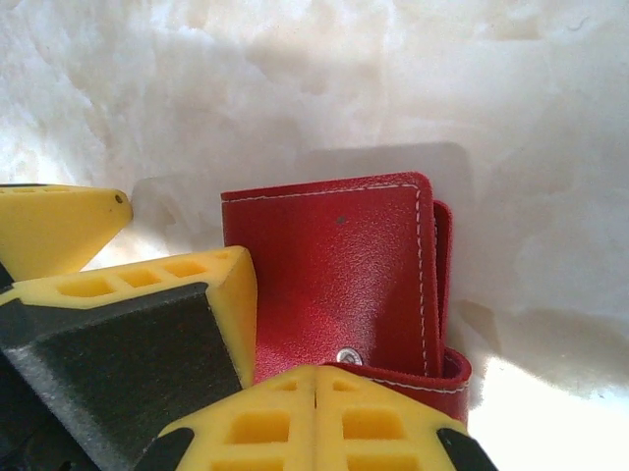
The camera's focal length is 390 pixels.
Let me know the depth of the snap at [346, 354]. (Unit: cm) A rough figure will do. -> approx. 11 centimeters
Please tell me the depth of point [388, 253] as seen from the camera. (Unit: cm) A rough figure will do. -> approx. 10 centimeters
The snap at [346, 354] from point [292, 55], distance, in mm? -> approx. 93 millimeters
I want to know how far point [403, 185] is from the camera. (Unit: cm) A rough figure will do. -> approx. 10 centimeters
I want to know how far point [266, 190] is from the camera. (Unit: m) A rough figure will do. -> approx. 0.12 meters
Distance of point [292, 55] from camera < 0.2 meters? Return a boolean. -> true
